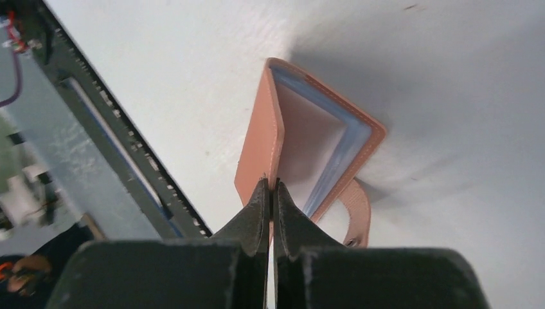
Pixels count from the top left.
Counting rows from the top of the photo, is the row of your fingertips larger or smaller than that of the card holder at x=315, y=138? Larger.
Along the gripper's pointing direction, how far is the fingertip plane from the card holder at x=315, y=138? 37 mm.
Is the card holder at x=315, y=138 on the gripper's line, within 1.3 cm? Nope.
